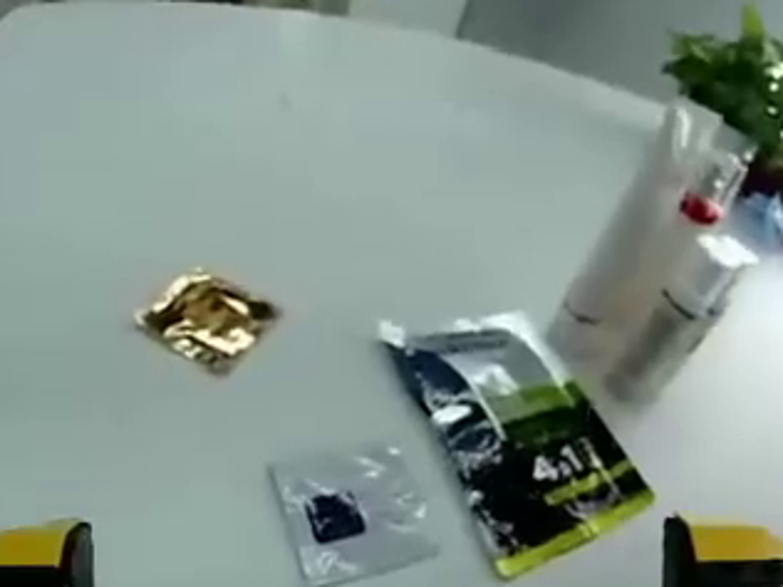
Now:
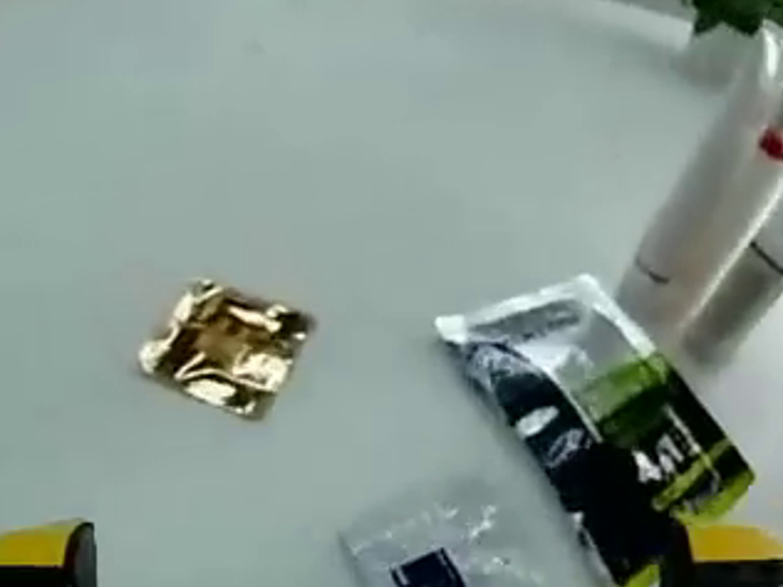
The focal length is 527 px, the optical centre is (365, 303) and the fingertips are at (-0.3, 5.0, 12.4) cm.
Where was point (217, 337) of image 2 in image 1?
[201, 310]
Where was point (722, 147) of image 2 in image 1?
[641, 205]
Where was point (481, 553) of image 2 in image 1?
[385, 506]
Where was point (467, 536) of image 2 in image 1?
[375, 491]
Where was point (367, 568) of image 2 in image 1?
[287, 497]
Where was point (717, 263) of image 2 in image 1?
[638, 310]
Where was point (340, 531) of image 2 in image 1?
[270, 465]
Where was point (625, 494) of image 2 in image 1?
[522, 486]
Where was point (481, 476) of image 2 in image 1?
[396, 449]
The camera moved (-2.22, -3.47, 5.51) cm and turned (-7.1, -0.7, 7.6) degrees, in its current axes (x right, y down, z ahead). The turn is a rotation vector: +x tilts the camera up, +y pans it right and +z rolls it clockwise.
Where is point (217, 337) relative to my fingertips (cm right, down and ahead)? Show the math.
Same point in image 1: (201, 310)
Lens distortion: small
Without the rotation = (201, 310) rotated by (7.1, 0.7, -7.6) degrees = (205, 266)
Parallax in y = 266 − 337 = -71 px
Pixels from centre = 266 − 303 = -37 px
Depth = (focal length × move down − pixels from centre × move ahead) / parallax = (527 × (-3.47) − (-37) × 5.51) / (-71) = (-1828.69 − (-203.87)) / (-71) = -1624.82 / (-71) = 22.9 cm
Right of the camera ≈ -6.7 cm
Down from the camera ≈ 1.5 cm
Offset = (right, down, depth) − fingertips = (-6.7, 1.5, 22.9) − (-0.3, 5.0, 12.4) = (-6.4, -3.5, 10.5) cm
Would the fingertips close on that exact spot? no
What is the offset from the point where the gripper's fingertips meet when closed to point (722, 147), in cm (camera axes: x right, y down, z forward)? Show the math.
Same point in image 1: (641, 205)
Lens distortion: too large to triangulate
Depth ≈ 20.1 cm
Right of the camera ≈ 17.1 cm
Down from the camera ≈ -7.5 cm
Offset = (right, down, depth) − fingertips = (17.1, -7.5, 20.1) − (-0.3, 5.0, 12.4) = (17.4, -12.5, 7.7) cm
Would the fingertips close on that exact spot? no
